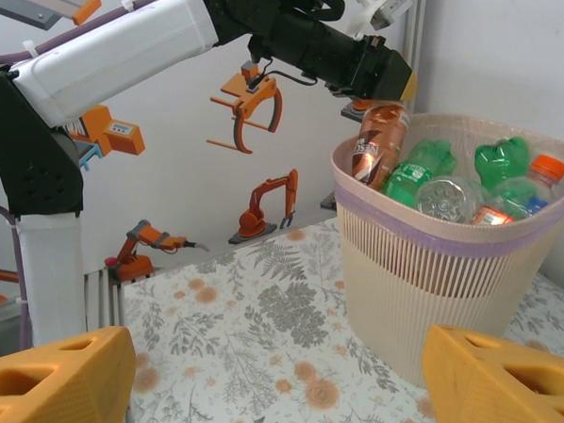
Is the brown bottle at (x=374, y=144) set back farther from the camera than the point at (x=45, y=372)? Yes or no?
Yes.
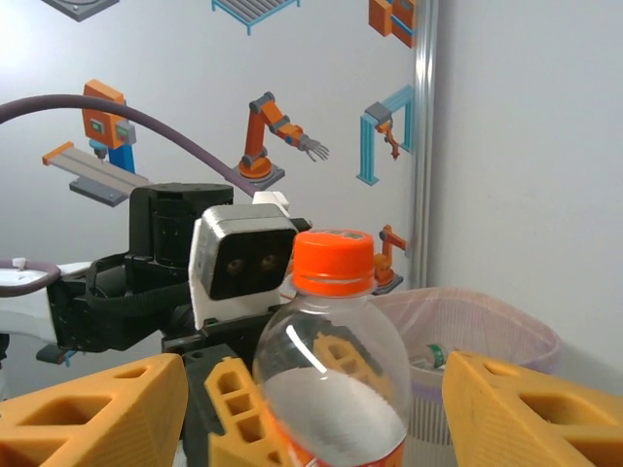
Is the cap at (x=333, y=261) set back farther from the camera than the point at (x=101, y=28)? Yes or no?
No.
